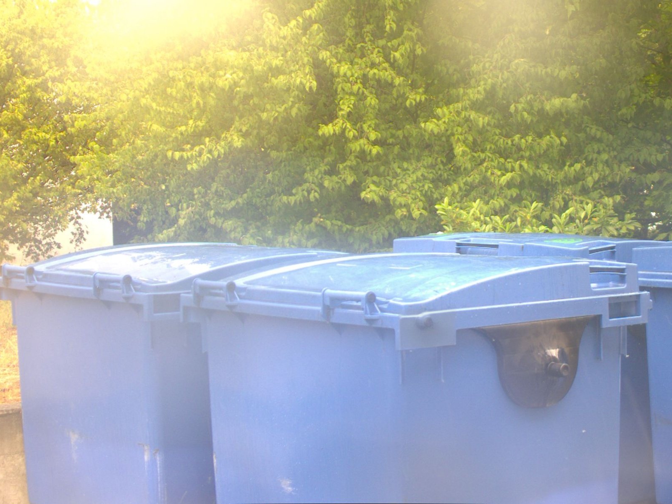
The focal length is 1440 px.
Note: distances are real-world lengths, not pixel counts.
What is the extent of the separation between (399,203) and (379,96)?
88 cm

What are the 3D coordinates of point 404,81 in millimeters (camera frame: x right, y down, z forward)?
(534, -1326, 11275)

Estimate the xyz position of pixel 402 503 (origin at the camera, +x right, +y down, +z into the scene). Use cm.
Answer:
(18, 69, 399)

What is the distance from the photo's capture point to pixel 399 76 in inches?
381

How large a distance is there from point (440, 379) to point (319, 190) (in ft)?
20.2

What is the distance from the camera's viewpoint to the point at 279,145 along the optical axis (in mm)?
10493

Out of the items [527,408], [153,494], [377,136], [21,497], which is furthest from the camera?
[377,136]

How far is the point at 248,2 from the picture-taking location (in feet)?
33.1

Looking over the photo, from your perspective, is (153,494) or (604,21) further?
(604,21)

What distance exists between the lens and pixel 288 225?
34.9 ft

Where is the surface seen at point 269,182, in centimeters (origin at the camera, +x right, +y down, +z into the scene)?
(-51, -53, 1099)

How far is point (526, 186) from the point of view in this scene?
896 cm

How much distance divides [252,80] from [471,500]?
5751 mm

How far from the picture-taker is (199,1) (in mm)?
11148

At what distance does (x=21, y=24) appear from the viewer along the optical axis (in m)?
14.5

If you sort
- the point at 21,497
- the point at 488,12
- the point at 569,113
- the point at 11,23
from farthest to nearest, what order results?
the point at 11,23, the point at 488,12, the point at 569,113, the point at 21,497

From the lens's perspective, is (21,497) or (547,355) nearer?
(547,355)

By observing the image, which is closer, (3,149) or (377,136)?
(377,136)

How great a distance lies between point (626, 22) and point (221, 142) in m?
3.11

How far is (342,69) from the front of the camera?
9.62 metres

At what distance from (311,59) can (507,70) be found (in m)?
1.31

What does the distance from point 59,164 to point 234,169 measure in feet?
14.0

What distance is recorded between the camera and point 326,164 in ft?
33.5
